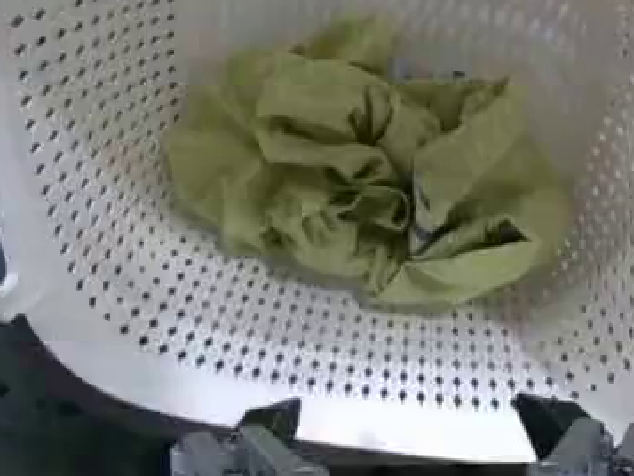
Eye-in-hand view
I need to know which of pixel column 331, row 192 and pixel column 487, row 436 is farther from the camera.
=> pixel column 331, row 192
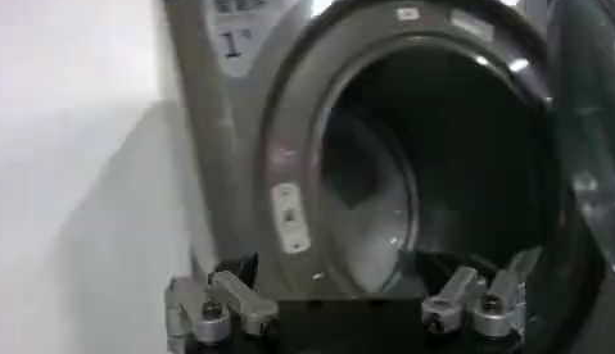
I need to know which of pixel column 77, row 131 and pixel column 248, row 190 is farther from the camera.
=> pixel column 77, row 131
